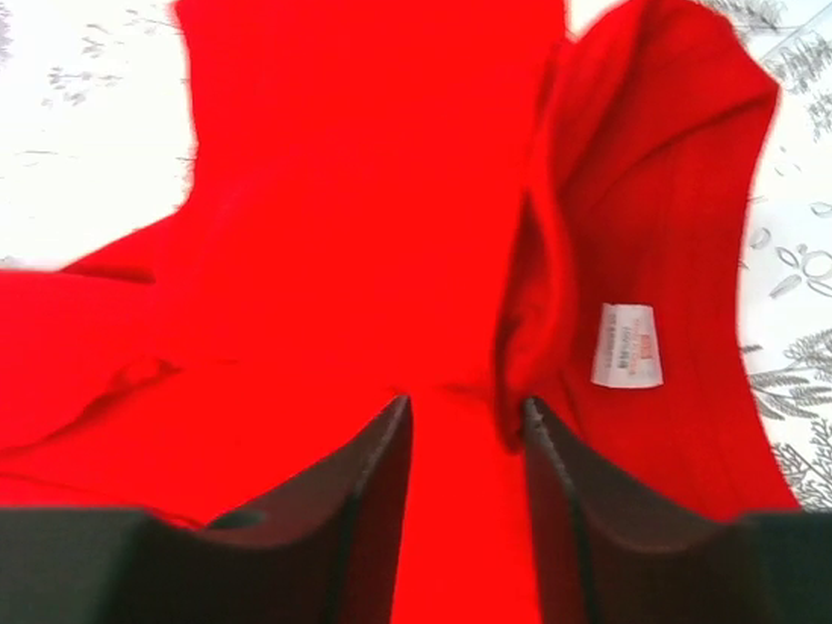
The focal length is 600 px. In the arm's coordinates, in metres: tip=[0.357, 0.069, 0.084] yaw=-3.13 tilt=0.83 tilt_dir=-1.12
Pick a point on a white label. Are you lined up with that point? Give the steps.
White label: at (628, 356)
Going straight down, the gripper lands at: (503, 388)
Gap right in the image ~ 0.029 m
Gap up in the image ~ 0.007 m
Image right, in the arm's axes = (cos(yaw), sin(yaw)) = (cos(-3.13), sin(-3.13)) = (-1.000, -0.012)
Image up, in the arm's axes = (-sin(yaw), cos(yaw)) = (0.012, -1.000)
Move = gap right * image right + gap up * image up = 0.029 * (-1.000, -0.012) + 0.007 * (0.012, -1.000) = (-0.029, -0.007) m
Goal = tip + move = (0.357, 0.069) + (-0.029, -0.007) = (0.328, 0.062) m
Length of the move = sqrt((-0.029)**2 + (-0.007)**2) = 0.030 m
Lined up (within 0.02 m)? 0.030 >= 0.02, so no
